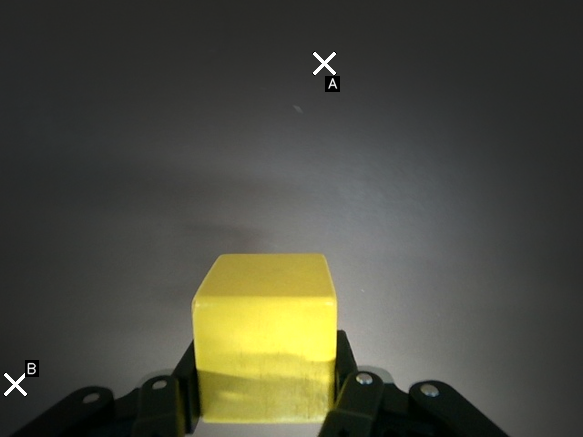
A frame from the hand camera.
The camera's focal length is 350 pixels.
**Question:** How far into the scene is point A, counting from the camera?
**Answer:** Its depth is about 0.262 m.

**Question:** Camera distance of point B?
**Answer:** Roughly 0.284 m from the viewpoint.

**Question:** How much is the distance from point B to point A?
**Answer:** It's about 0.354 m.

